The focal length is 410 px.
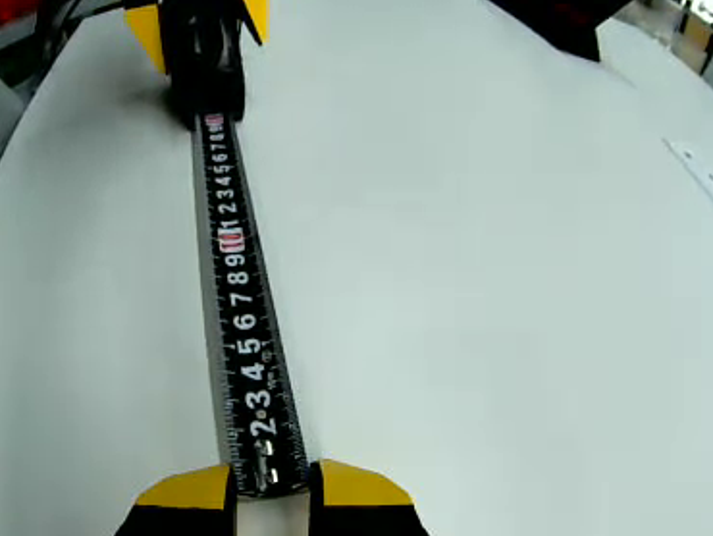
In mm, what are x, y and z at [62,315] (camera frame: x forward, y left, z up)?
(144, 127, -22)

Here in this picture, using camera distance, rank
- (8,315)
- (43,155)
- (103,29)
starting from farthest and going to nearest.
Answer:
(103,29)
(43,155)
(8,315)

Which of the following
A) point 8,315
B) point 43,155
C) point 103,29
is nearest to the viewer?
point 8,315

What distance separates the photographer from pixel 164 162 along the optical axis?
20.6 cm

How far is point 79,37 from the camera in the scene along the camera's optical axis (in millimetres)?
345

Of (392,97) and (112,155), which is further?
(392,97)

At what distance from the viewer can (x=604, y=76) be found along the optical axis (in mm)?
356

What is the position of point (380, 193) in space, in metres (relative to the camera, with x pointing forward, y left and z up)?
(0.204, -0.013, 0.037)

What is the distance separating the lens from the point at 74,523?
0.317ft

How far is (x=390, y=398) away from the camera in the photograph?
0.471ft

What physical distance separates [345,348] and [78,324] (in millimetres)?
113

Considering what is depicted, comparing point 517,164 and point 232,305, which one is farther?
point 517,164

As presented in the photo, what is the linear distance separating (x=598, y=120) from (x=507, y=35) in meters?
0.154

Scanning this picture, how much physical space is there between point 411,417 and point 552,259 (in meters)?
0.110

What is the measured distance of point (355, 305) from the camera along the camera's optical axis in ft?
0.539

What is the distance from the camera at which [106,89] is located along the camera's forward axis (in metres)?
0.260

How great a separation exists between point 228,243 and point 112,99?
0.637 feet

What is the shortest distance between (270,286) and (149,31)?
0.184 meters

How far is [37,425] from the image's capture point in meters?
0.114

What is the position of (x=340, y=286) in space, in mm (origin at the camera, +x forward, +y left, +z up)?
(169, 7, -8)

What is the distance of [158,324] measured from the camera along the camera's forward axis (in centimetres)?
14.8

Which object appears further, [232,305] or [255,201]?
[255,201]

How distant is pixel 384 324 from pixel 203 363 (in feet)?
0.235
